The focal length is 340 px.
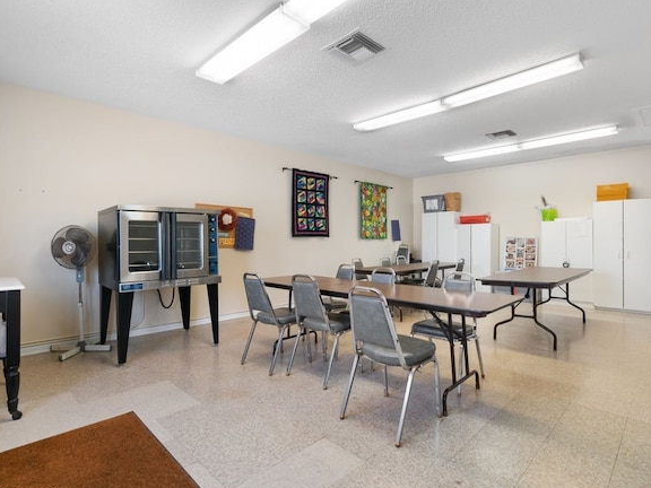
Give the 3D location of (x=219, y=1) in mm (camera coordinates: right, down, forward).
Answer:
(-733, -1684, 2381)

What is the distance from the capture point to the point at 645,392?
2759 mm

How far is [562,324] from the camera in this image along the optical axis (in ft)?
16.4

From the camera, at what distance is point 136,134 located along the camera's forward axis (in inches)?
177

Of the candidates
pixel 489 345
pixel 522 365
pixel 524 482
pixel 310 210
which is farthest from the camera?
pixel 310 210

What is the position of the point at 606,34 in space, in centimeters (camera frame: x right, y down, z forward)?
(223, -166, 268)

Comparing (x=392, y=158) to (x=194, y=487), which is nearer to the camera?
(x=194, y=487)

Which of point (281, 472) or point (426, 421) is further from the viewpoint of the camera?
point (426, 421)

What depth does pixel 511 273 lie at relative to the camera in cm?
468

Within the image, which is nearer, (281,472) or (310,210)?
(281,472)

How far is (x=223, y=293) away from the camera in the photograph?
5.33m

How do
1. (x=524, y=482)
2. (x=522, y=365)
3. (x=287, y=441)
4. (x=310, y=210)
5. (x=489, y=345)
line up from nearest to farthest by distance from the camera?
(x=524, y=482) < (x=287, y=441) < (x=522, y=365) < (x=489, y=345) < (x=310, y=210)

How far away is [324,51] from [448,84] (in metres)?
1.43

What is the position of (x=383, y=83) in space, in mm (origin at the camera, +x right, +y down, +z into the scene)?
(609, -1684, 3570)

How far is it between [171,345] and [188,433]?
211cm

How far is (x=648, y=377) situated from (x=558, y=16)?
124 inches

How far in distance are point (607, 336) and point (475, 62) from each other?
386cm

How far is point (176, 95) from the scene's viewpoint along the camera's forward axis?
12.8ft

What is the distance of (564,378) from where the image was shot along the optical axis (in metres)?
3.06

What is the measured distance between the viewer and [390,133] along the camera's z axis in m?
5.32

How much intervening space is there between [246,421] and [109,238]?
2.60m

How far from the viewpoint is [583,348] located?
154 inches

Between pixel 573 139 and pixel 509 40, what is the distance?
3.52 meters
